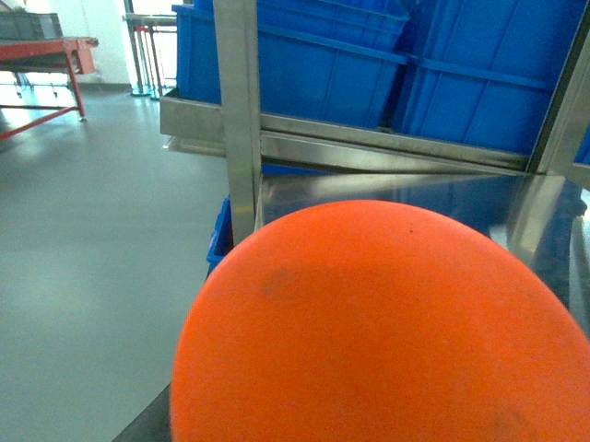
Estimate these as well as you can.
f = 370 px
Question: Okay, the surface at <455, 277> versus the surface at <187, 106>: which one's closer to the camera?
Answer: the surface at <455, 277>

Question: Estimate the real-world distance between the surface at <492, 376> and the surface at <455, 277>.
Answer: ~1.8 centimetres

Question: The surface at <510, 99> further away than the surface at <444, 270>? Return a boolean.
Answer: true

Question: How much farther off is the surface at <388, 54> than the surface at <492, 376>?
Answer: ~68.1 centimetres

